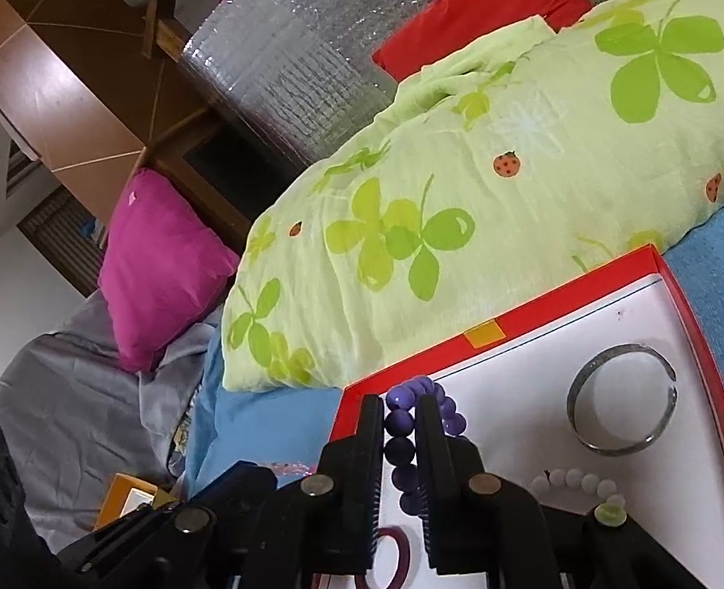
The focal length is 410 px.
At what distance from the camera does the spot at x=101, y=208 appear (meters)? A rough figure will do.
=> 0.98 m
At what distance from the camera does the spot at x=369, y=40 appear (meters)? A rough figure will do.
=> 0.74 m
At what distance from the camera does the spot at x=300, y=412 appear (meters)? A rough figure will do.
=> 0.45 m
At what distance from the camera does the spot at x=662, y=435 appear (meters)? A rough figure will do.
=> 0.15 m
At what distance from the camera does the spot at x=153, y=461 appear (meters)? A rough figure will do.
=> 0.67 m
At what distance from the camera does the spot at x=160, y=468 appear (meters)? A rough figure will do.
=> 0.66 m
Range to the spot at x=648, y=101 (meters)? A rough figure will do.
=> 0.18 m
